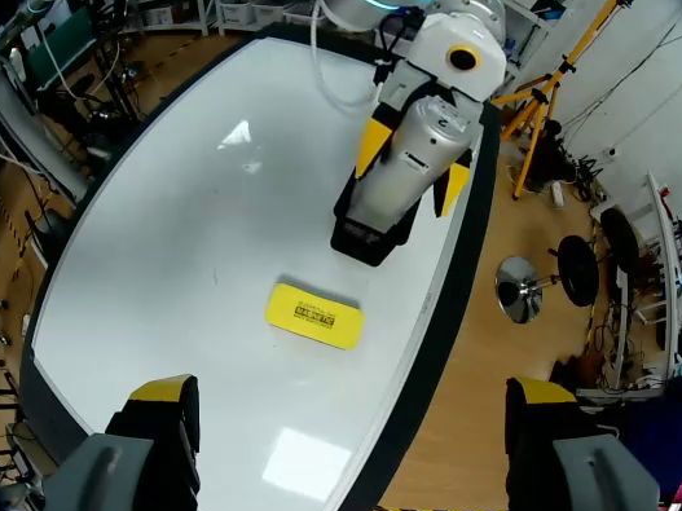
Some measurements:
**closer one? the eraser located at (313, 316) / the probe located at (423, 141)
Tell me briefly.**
Closer: the probe

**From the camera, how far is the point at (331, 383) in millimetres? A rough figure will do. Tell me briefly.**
Close to 304 mm.

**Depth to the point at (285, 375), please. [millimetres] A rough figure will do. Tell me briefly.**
Looks like 300 mm.

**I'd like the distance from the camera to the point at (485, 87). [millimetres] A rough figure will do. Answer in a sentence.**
It's about 181 mm away.

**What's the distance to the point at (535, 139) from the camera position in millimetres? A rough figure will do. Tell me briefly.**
Roughly 1216 mm.

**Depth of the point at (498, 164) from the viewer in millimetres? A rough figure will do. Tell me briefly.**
Roughly 1560 mm from the viewpoint.

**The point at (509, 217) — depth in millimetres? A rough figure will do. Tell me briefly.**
Close to 1420 mm.

